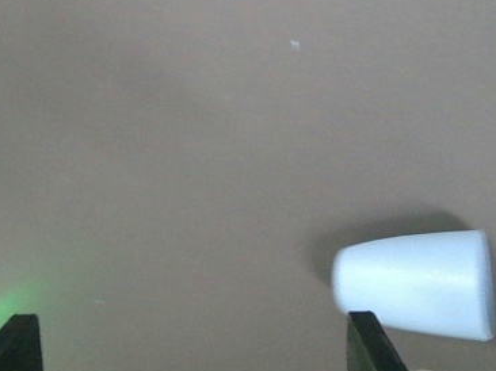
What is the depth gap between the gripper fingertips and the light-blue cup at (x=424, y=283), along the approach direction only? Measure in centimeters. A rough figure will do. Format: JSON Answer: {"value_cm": 21}
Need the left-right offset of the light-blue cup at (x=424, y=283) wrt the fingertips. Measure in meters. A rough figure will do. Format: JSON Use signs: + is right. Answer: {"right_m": 0.15}
